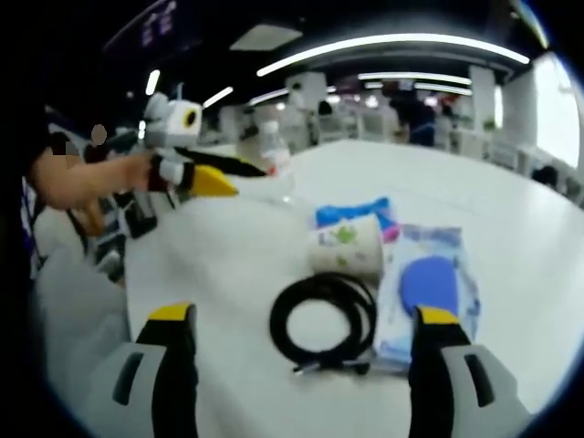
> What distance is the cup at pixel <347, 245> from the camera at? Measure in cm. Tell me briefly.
Roughly 19.9 centimeters.
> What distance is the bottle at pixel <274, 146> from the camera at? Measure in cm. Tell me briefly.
Roughly 37.2 centimeters.
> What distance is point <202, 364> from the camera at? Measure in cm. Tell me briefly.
Roughly 14.2 centimeters.
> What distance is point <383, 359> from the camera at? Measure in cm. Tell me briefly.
Roughly 11.1 centimeters.
